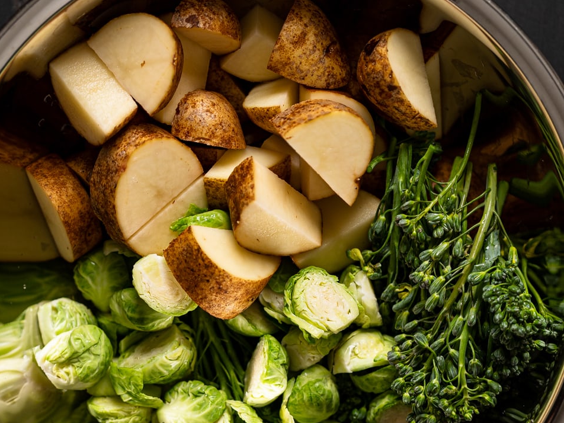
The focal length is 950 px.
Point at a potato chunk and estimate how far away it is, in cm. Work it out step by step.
Pixel: (138, 177)
Edge pixels: (102, 220), (173, 138)
Size in the image = sqrt((173 - 102)**2 + (220 - 138)**2) = 108 px
Actual size ~ 4.5 cm
Distance from the camera = focal length * actual size / size in the image = 950 * 4.5 / 108 = 39.6 cm
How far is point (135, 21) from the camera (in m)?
0.386
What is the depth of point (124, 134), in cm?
39.2
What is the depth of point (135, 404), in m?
0.410
